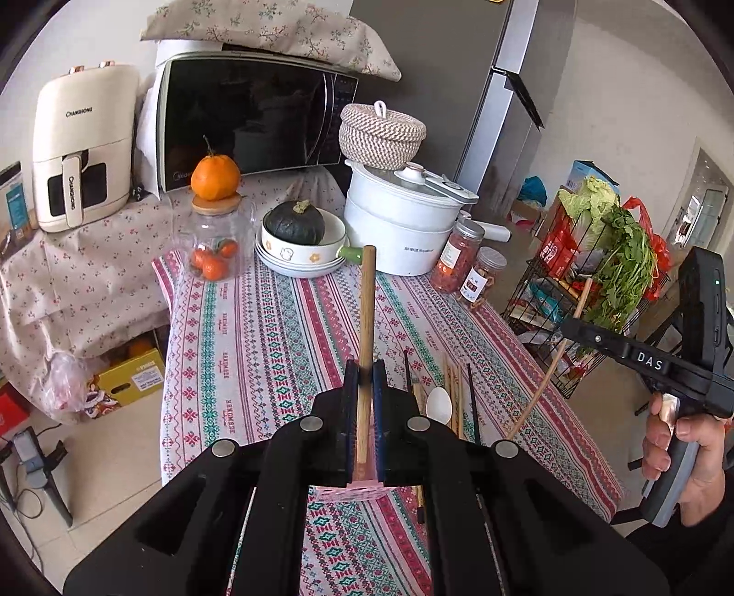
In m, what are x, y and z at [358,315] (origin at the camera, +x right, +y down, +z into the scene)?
(-0.014, 0.025, 0.453)

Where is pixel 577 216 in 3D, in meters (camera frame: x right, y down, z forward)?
(0.409, -0.161, 0.420)

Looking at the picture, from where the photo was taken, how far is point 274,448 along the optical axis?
0.220 ft

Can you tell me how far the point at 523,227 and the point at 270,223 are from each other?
2612 millimetres

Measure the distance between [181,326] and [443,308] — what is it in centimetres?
44.8

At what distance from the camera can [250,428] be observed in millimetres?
271

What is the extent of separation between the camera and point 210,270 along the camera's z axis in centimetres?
40.9

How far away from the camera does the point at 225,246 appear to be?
41.9 centimetres

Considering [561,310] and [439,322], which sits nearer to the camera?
[439,322]

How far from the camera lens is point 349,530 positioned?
0.210 meters

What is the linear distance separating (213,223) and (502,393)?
51.9 centimetres

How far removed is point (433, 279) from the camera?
56.4 centimetres

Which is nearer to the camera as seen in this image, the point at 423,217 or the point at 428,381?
the point at 428,381

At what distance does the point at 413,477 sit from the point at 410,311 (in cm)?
42.8

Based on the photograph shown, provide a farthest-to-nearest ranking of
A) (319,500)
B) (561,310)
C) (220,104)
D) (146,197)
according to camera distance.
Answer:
1. (561,310)
2. (146,197)
3. (220,104)
4. (319,500)

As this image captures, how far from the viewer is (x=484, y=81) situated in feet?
1.658

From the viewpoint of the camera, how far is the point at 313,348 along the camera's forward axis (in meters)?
0.380

